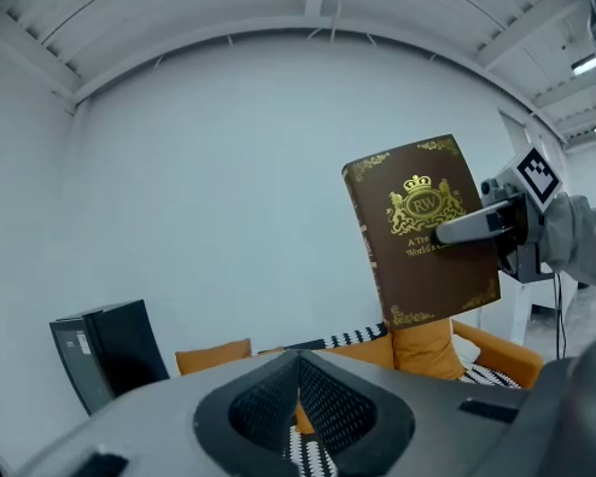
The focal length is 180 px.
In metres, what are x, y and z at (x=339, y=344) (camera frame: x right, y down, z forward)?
(0.201, 0.500, 0.761)

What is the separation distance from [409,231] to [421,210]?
0.101 feet

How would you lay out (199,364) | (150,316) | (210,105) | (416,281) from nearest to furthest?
1. (416,281)
2. (199,364)
3. (150,316)
4. (210,105)

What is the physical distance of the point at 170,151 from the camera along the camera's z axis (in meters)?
0.84

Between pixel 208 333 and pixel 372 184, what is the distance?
0.95 meters

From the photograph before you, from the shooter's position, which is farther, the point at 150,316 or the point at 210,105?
the point at 210,105

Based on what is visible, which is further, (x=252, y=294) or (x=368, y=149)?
(x=368, y=149)

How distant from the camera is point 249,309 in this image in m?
0.81

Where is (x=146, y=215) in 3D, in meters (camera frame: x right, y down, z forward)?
(-0.794, -0.143, 0.803)

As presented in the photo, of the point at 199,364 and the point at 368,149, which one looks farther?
the point at 368,149

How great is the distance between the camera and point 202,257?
2.660 ft

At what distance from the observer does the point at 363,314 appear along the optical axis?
0.85 metres

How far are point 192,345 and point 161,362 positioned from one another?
0.25 m

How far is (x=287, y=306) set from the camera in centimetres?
82.1

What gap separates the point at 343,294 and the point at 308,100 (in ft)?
3.51

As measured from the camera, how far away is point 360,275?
86.3cm

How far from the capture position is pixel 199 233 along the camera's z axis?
820 millimetres

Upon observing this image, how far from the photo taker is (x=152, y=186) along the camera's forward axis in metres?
0.82

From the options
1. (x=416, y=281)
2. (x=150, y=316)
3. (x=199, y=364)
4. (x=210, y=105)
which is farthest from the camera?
(x=210, y=105)

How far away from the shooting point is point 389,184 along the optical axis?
22.1cm

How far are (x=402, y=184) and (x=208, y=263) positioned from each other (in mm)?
841

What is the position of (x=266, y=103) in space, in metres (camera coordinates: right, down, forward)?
(-0.173, -0.757, 0.906)

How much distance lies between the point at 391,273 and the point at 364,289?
0.70 metres
